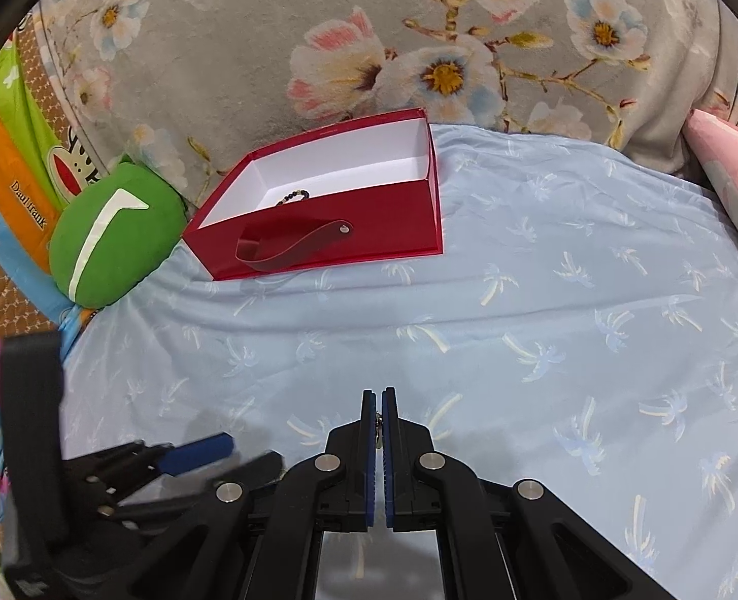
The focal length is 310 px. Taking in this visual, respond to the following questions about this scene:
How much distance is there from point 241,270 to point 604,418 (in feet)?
1.400

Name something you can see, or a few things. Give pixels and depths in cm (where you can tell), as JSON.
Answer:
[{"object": "green cushion", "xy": [113, 235]}, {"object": "box", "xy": [377, 220], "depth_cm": 31.8}, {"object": "dark beaded bracelet", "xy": [292, 196]}, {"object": "floral blanket", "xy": [377, 58], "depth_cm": 39.3}]

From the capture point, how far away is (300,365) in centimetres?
26.2

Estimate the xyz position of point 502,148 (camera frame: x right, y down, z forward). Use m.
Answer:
(0.206, -0.243, 0.425)

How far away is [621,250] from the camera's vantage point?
27.2cm

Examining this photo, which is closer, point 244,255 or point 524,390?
point 524,390

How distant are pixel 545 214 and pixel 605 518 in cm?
34.5

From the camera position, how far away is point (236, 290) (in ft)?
1.250

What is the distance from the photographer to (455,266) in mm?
314

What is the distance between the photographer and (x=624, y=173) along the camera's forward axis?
0.357 m

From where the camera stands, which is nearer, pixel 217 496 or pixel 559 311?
pixel 217 496

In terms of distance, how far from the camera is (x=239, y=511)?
0.184 feet

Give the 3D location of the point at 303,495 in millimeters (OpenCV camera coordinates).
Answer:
(-16, 46, 63)

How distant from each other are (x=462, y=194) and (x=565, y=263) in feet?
0.605

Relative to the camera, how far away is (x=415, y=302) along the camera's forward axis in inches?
11.26

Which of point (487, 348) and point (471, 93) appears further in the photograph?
point (471, 93)

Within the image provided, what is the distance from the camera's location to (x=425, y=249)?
0.341m

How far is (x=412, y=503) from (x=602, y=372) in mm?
204
